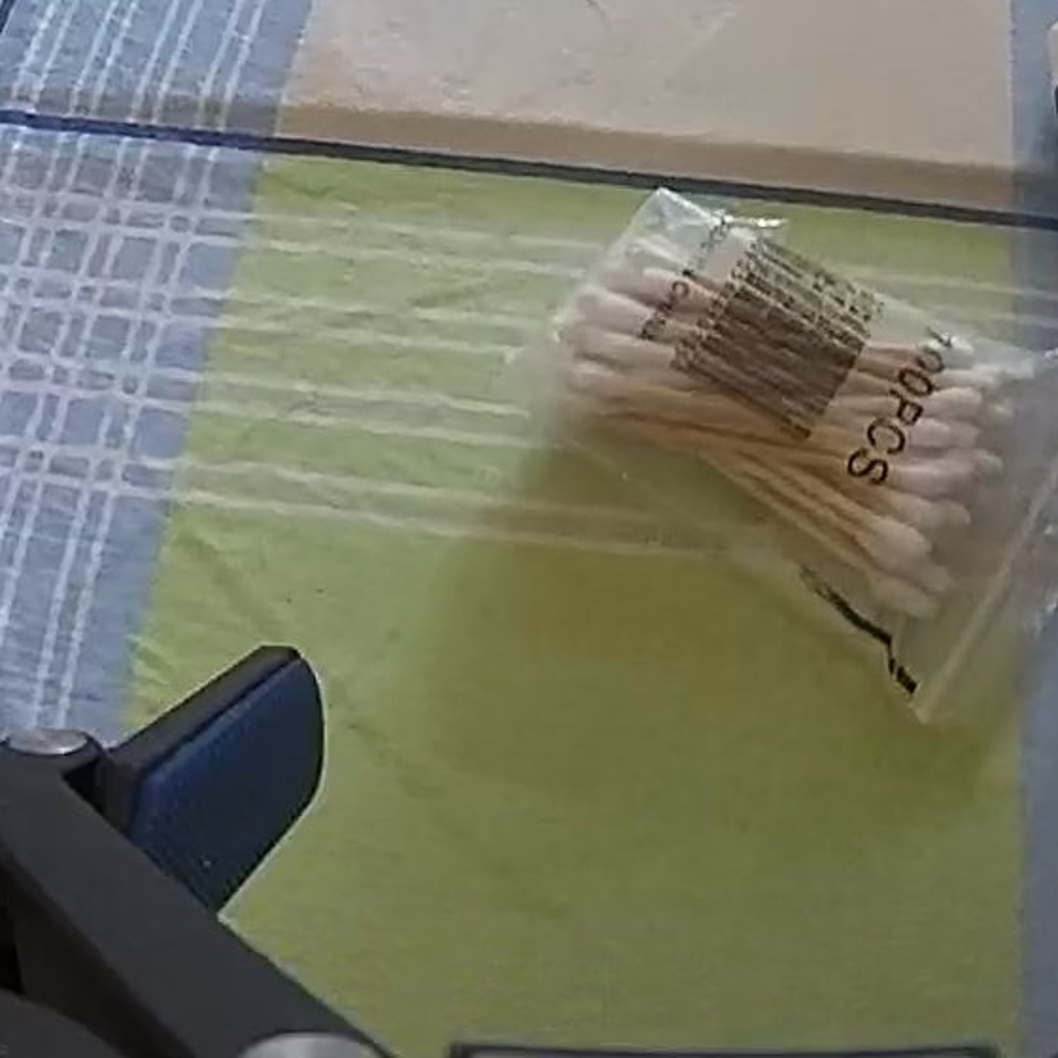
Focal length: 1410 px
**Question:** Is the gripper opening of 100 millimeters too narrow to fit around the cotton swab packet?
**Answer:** no

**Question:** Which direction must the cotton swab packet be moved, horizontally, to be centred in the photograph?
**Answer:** left

